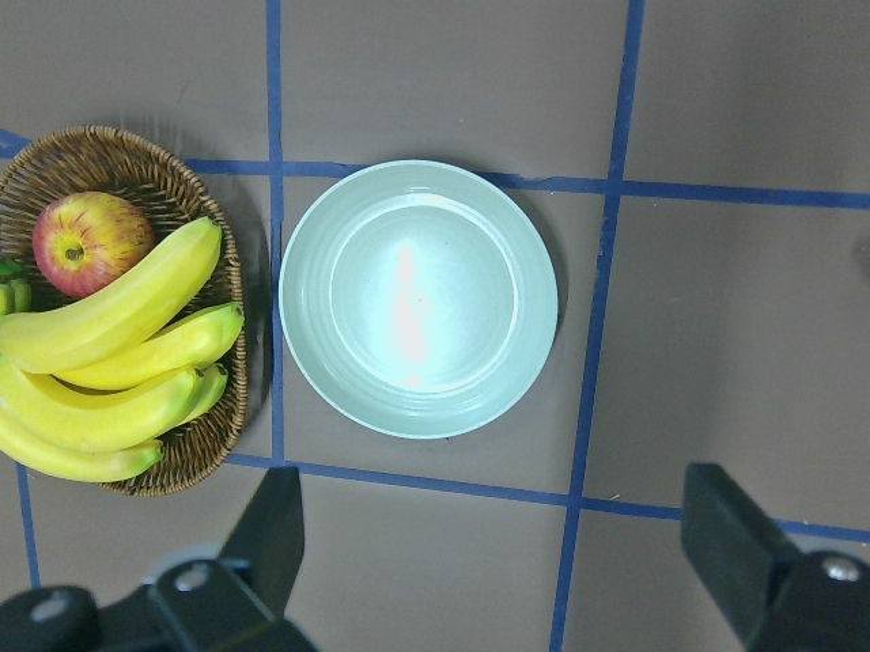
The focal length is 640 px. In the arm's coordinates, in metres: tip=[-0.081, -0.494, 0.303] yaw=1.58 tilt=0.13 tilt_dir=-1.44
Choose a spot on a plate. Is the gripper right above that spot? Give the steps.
Plate: pixel (418, 302)
Going straight down, the gripper lands at: (526, 288)
Error right in the image ≈ -0.077 m
Error up in the image ≈ -0.011 m
Image right, in the arm's axes = (cos(yaw), sin(yaw)) = (cos(1.58), sin(1.58)) = (-0.009, 1.000)
Image up, in the arm's axes = (-sin(yaw), cos(yaw)) = (-1.000, -0.009)
Move = error right × image right + error up × image up = -0.077 × (-0.009, 1.000) + (-0.011) × (-1.000, -0.009) = (0.012, -0.077) m
New position = tip + move = (-0.081, -0.494) + (0.012, -0.077) = (-0.069, -0.571) m
Distance to move = √(0.012² + (-0.077)²) = 0.078 m
Lined up (within 0.02 m)? 0.078 ≥ 0.02, so no
